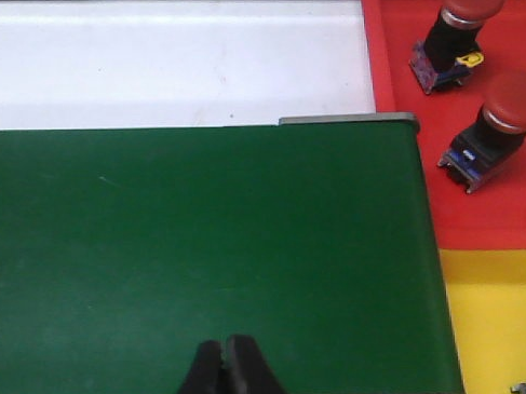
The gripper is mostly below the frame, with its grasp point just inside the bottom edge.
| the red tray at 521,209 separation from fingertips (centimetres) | 31.0 |
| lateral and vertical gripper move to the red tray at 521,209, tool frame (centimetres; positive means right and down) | 19.2, 3.7 |
